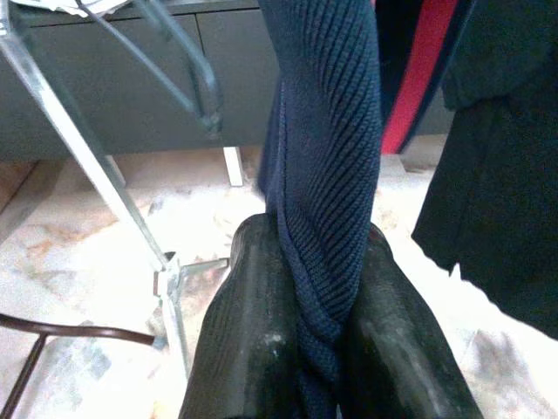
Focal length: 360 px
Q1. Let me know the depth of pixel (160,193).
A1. About 1.069 metres.

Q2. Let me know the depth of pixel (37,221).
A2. About 1.029 metres.

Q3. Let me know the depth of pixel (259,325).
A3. About 0.054 metres.

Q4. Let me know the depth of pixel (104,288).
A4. About 0.867 metres.

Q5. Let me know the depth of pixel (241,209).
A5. About 1.005 metres.

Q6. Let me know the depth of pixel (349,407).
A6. About 0.060 metres.

